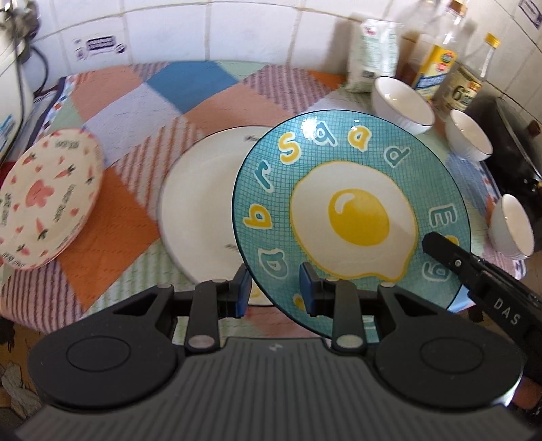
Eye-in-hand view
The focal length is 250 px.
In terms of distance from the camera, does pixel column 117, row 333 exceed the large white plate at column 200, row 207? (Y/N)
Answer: N
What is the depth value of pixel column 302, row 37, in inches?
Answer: 14.8 in
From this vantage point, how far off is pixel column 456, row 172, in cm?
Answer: 37.9 cm
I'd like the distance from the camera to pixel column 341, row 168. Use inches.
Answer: 8.2 in
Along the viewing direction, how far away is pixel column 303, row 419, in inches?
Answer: 1.4 in
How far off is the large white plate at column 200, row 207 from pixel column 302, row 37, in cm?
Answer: 35.5 cm
